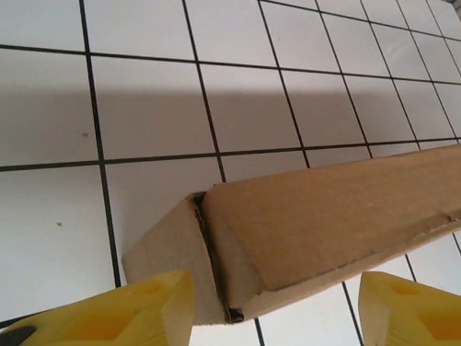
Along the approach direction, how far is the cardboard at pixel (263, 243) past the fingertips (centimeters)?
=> 4.0 cm ahead.
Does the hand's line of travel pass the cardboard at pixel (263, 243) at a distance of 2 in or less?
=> yes
